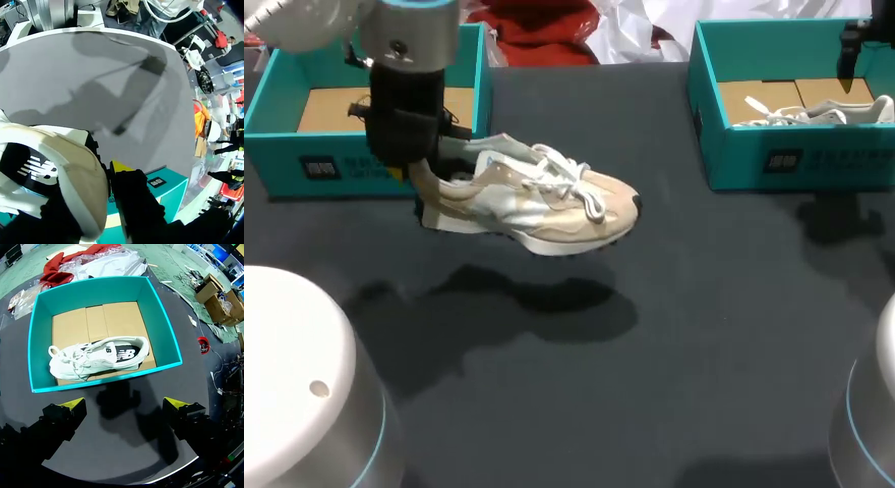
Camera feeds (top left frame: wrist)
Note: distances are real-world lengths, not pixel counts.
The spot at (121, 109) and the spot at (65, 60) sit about 26.1 cm from each other.
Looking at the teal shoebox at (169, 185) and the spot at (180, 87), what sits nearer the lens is the teal shoebox at (169, 185).
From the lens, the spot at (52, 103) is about 27.4 cm away.
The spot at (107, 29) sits 34.9 cm from the camera.
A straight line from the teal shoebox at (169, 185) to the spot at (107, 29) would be 66.4 cm long.
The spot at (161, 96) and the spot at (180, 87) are 16.6 cm apart.
